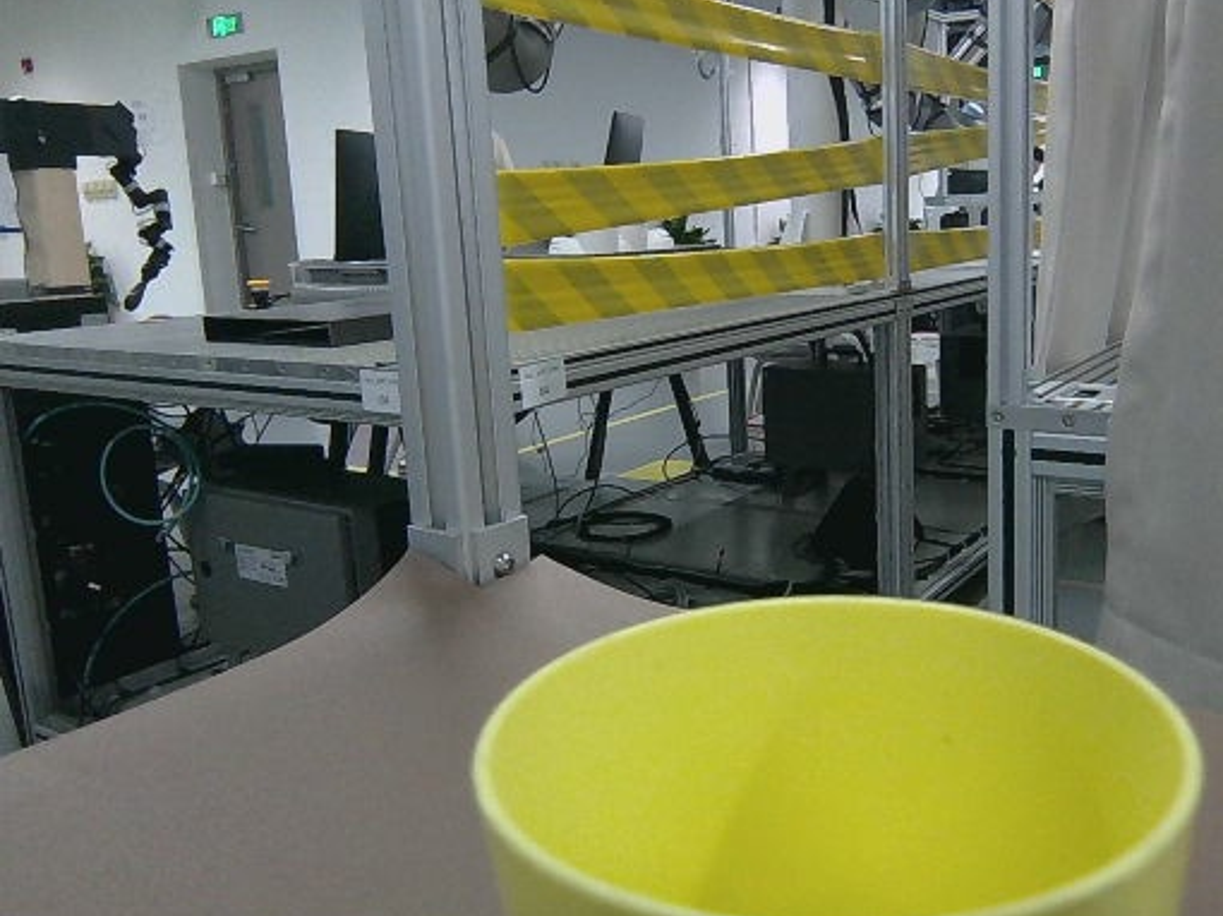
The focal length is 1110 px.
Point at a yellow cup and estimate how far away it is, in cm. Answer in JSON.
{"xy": [763, 790], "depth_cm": 16.0}
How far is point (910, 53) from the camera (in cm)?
214.2
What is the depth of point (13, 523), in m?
1.867
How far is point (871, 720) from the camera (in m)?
0.160
